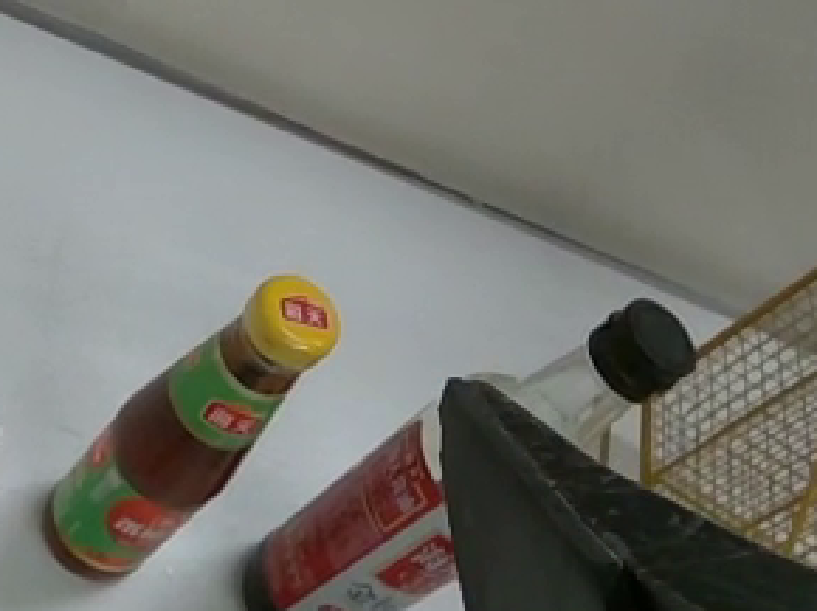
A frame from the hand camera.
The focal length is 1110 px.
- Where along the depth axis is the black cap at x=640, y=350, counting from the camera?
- approx. 0.365 metres
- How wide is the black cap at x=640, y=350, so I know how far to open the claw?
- approx. 0.033 metres
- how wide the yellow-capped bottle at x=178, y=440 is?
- approx. 0.046 metres
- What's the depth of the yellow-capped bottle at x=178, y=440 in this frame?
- approx. 0.414 metres
